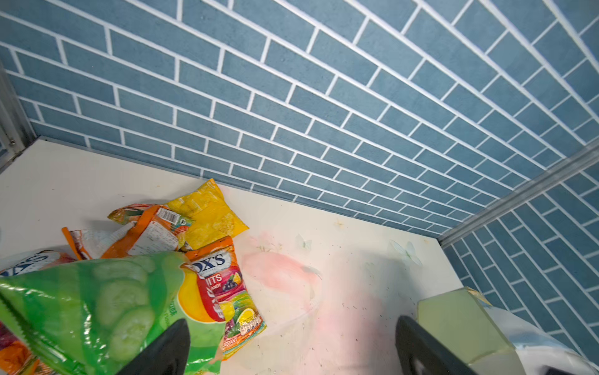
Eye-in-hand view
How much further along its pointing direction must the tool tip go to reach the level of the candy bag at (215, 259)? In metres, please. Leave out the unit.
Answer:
0.214
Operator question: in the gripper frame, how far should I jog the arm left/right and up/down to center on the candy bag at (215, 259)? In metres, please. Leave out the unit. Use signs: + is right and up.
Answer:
(-0.123, -0.144)
